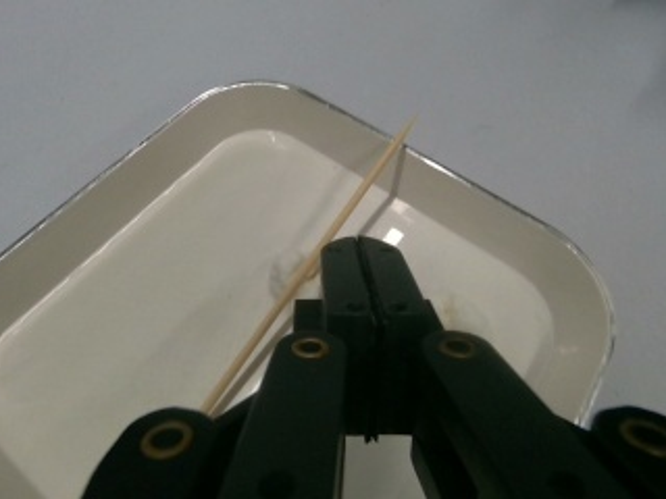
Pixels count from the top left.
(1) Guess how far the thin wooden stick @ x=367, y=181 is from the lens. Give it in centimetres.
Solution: About 16.0 centimetres
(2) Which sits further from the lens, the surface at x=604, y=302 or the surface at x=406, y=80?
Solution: The surface at x=406, y=80
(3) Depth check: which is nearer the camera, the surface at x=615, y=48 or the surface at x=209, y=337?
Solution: The surface at x=209, y=337
